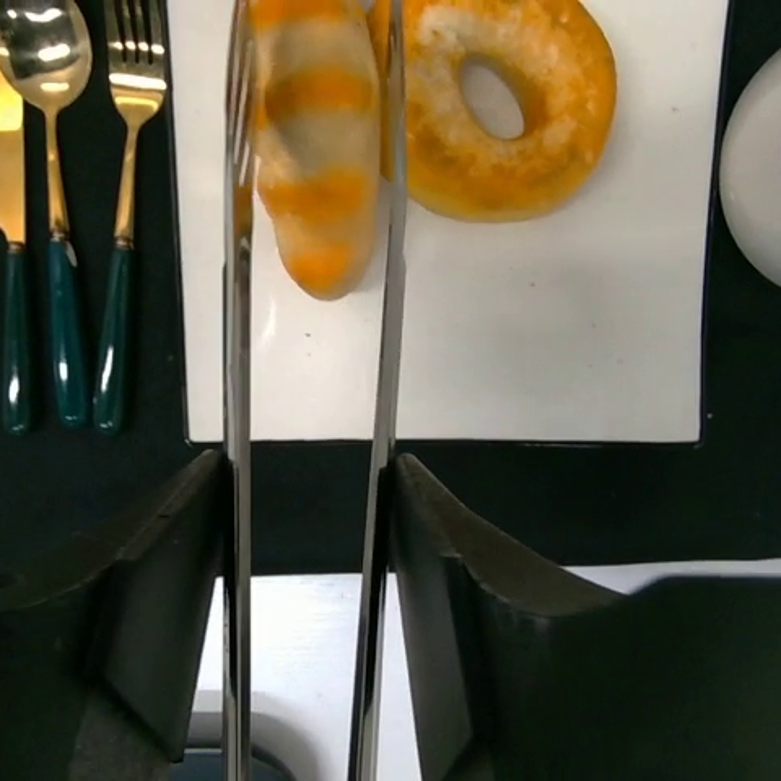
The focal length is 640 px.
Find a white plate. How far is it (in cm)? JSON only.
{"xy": [554, 326], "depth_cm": 25.9}
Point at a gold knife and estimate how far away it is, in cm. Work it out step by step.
Position in the image: (4, 101)
Opposite edges: (3, 76), (13, 433)
Apparent span = sqrt((13 - 3)^2 + (433 - 76)^2) = 357 px
Real span: about 15.2 cm
Depth = focal length * real span / apparent span = 640 * 15.2 / 357 = 27.2 cm
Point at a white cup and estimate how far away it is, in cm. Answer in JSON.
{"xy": [778, 170], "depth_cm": 21.6}
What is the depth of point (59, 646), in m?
0.063
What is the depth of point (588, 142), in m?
0.221
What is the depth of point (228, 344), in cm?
26.6
